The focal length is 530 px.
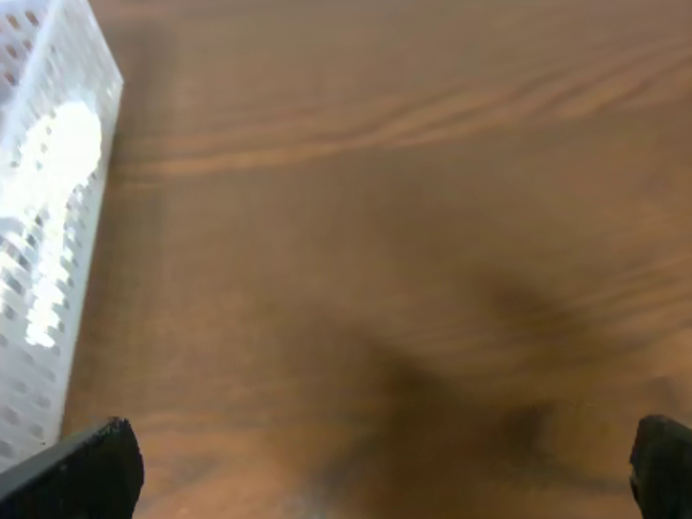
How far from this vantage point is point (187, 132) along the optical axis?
375mm

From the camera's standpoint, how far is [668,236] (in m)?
0.279

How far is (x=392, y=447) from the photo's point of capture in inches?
9.28

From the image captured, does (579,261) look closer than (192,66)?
Yes

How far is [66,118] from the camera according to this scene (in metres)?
0.316

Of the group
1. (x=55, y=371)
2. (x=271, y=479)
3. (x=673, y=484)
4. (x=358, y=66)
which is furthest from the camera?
(x=358, y=66)

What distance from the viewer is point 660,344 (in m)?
0.245

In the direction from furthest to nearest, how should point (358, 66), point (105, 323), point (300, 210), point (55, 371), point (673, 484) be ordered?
point (358, 66) → point (300, 210) → point (105, 323) → point (55, 371) → point (673, 484)

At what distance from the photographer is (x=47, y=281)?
268mm

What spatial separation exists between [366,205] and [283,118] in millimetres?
103

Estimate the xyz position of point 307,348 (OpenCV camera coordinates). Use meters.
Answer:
(-0.019, 0.046, 0.269)

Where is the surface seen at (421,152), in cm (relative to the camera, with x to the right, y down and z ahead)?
(5.0, -6.9, 33.8)

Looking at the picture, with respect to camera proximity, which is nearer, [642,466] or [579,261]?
[642,466]

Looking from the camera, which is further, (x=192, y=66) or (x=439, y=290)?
(x=192, y=66)

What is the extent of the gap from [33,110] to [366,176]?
0.601 feet

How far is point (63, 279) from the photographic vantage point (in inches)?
11.22

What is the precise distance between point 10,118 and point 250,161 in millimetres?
135

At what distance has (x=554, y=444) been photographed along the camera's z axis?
22.6 cm

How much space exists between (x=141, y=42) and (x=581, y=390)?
0.426 meters

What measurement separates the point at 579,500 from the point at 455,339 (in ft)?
0.294

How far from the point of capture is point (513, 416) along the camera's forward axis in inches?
9.28

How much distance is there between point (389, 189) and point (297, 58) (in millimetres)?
156

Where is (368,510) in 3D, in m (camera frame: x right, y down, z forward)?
(0.010, 0.108, 0.222)
